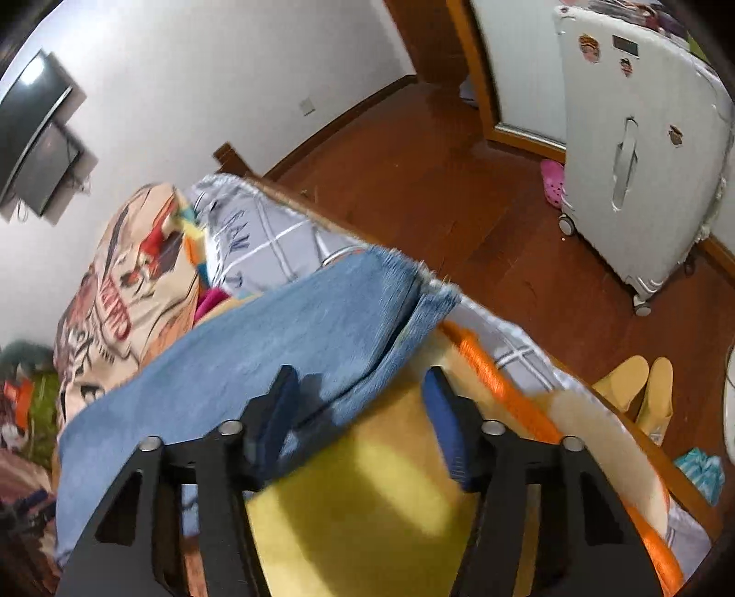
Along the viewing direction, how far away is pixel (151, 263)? approximately 37.3 cm
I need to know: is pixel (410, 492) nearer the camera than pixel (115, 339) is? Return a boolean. true
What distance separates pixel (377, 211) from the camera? approximately 102.8 cm
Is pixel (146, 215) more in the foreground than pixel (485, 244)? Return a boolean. true
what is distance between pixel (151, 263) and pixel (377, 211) approximately 82.4 cm
